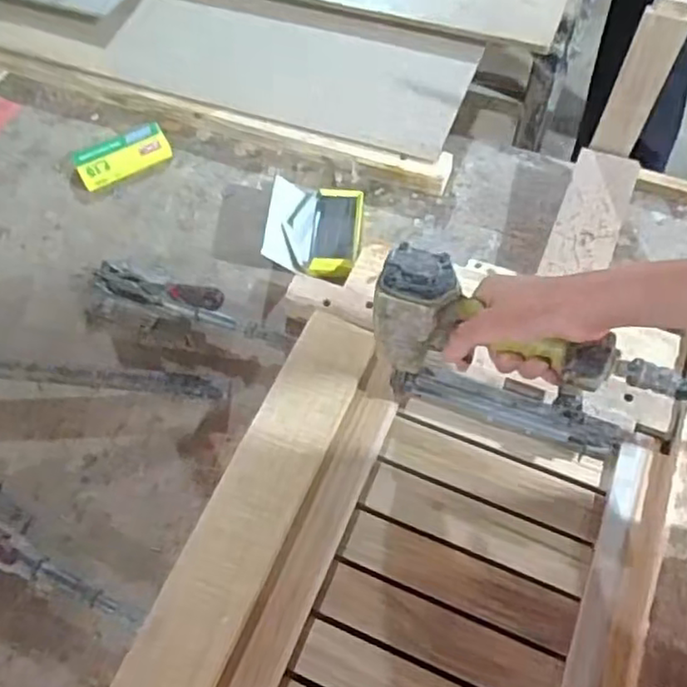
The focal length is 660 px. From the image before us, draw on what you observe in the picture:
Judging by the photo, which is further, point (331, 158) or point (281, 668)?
point (331, 158)

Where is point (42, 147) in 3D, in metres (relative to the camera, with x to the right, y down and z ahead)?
(-0.422, -0.274, 0.920)

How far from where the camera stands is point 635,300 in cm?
46.3

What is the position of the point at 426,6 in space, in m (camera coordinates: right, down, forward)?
(0.119, -0.484, 0.945)

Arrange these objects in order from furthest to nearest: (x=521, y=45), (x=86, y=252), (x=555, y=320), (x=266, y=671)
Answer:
1. (x=521, y=45)
2. (x=86, y=252)
3. (x=266, y=671)
4. (x=555, y=320)

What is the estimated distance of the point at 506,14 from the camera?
925 millimetres

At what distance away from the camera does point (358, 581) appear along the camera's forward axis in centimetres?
59.0

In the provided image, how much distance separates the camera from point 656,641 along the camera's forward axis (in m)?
0.536

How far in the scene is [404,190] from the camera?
2.794 feet

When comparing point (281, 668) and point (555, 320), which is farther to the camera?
point (281, 668)

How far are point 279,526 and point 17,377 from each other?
339mm

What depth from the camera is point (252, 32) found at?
3.143 feet

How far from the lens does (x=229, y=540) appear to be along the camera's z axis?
1.925 ft

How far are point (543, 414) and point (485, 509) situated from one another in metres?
0.105

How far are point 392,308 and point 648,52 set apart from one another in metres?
0.420

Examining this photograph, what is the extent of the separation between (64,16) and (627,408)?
3.085 ft

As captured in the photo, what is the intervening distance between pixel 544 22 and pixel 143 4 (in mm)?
588

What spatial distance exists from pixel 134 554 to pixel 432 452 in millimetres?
305

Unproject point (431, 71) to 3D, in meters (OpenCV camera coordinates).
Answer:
(0.120, -0.372, 0.900)

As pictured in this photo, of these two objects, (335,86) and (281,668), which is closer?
(281,668)

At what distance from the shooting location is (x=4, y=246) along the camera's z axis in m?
0.835

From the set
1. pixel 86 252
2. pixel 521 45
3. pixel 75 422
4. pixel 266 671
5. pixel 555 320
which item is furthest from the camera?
pixel 521 45

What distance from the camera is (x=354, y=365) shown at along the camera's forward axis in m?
0.674
